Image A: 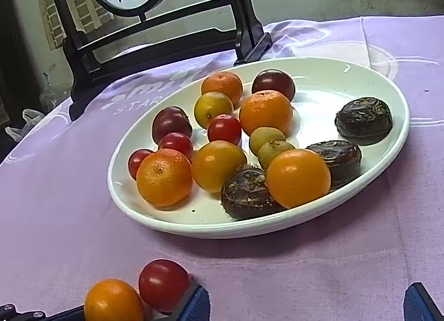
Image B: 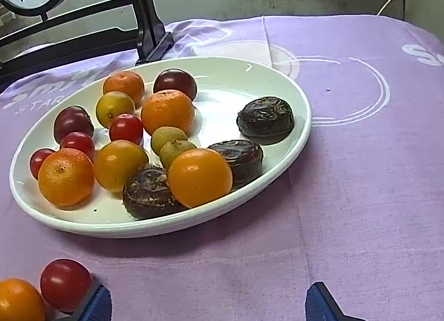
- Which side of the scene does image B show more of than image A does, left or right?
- right
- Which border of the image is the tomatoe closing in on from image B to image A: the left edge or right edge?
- right edge
